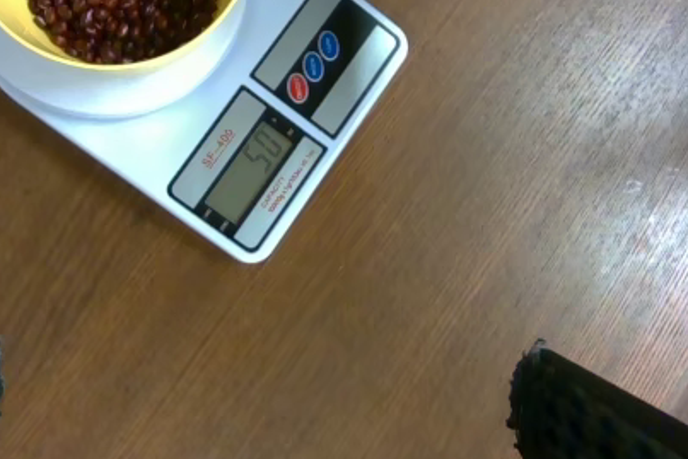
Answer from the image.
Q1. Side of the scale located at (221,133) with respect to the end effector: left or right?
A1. Left

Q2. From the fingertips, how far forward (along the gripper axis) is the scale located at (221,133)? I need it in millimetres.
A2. ~193 millimetres

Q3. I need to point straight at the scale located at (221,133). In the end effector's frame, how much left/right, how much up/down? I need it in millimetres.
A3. 22 millimetres left / 32 millimetres down

